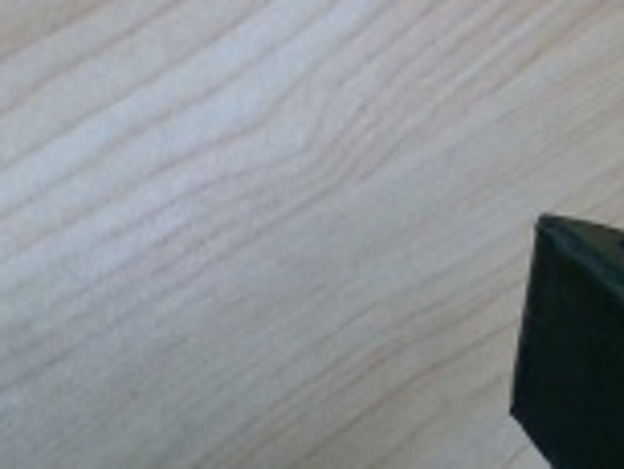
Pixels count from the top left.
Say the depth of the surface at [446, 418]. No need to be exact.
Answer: about 13cm
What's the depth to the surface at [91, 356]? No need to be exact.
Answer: about 13cm
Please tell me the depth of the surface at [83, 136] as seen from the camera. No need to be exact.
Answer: about 15cm
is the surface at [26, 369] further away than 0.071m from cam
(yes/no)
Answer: yes
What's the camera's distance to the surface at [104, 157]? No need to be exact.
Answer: about 15cm
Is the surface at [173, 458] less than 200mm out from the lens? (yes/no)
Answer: yes
